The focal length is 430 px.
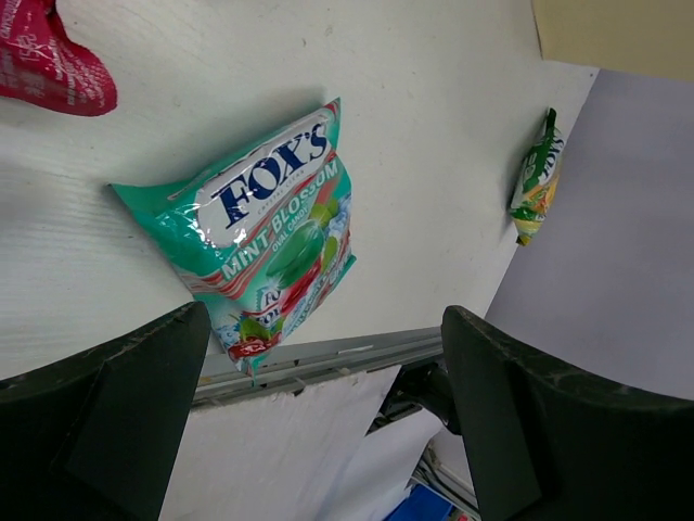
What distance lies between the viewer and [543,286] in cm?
80.2

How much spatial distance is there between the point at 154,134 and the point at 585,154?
0.808 m

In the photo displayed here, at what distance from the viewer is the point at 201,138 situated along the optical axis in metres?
0.199

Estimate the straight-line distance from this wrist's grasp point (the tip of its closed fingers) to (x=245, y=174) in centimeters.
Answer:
8.1

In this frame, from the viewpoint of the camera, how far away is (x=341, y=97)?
26.0cm

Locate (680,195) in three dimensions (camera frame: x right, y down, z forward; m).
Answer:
(0.567, -0.114, 0.698)

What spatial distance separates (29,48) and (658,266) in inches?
34.04

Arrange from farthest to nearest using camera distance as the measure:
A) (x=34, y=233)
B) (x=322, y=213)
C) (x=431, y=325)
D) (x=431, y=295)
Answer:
1. (x=431, y=325)
2. (x=431, y=295)
3. (x=322, y=213)
4. (x=34, y=233)

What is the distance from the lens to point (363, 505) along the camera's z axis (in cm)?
70.6

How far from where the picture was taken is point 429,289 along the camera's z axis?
1.694 feet

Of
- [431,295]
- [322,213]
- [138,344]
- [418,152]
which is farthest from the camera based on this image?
[431,295]

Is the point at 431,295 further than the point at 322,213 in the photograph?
Yes

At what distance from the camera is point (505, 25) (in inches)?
15.26

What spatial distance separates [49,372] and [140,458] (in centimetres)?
3.1

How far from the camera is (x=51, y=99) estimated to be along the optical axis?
0.128 meters

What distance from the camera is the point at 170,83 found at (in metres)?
0.178

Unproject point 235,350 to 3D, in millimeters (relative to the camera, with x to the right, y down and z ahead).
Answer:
(-61, 51, 252)

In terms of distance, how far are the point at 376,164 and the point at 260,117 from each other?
12.1 cm

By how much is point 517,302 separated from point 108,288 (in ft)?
2.555

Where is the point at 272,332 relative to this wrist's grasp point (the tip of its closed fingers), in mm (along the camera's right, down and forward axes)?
(-34, 24, 105)

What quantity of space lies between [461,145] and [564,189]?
1.562 feet

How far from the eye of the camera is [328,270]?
0.286 m

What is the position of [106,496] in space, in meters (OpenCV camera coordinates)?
(-0.048, 0.048, 0.086)

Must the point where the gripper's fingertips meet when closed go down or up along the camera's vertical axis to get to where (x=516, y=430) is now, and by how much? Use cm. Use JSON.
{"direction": "down", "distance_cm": 1.7}

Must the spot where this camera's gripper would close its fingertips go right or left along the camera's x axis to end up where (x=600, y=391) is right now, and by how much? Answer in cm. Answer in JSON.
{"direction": "right", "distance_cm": 5.0}

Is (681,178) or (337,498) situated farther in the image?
(681,178)

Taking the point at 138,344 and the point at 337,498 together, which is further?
the point at 337,498
